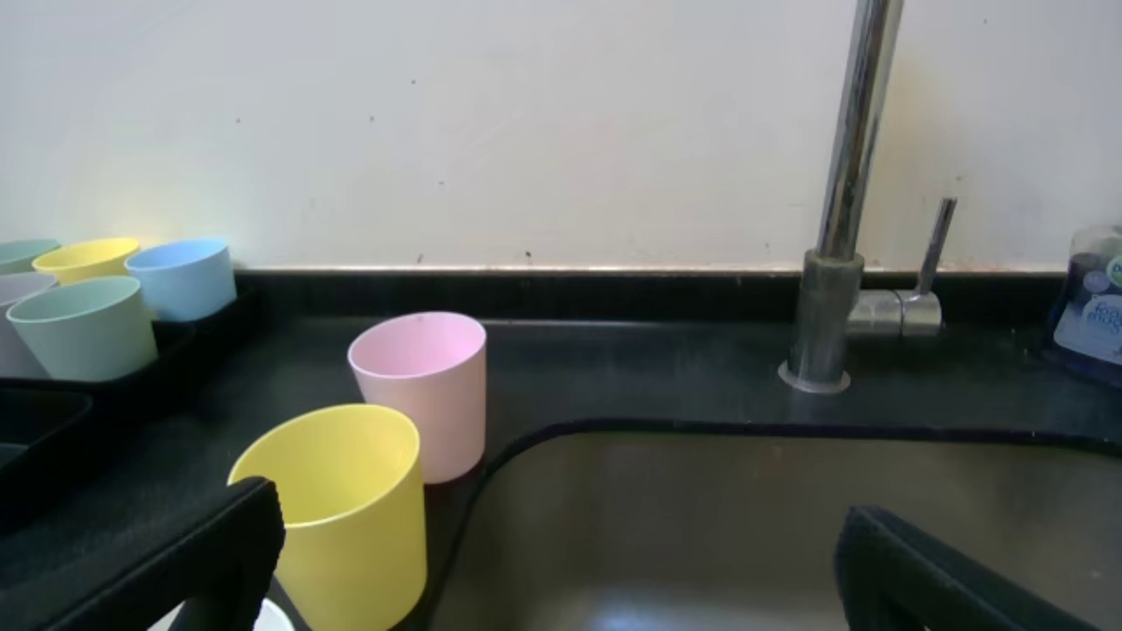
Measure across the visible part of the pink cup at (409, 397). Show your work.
Actual size ≈ 6.6 cm
Edges: (363, 397), (484, 397)
Apparent size = 484 - 363 = 121 px
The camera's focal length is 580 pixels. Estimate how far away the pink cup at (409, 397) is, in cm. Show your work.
Distance from the camera = focal length · actual size / apparent size = 580 · 6.6 / 121 = 31.6 cm
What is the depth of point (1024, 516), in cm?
37.5
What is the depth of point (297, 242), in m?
0.521
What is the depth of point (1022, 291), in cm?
46.8
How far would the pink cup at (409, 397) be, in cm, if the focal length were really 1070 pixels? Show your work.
Distance from the camera = focal length · actual size / apparent size = 1070 · 6.6 / 121 = 58.4 cm
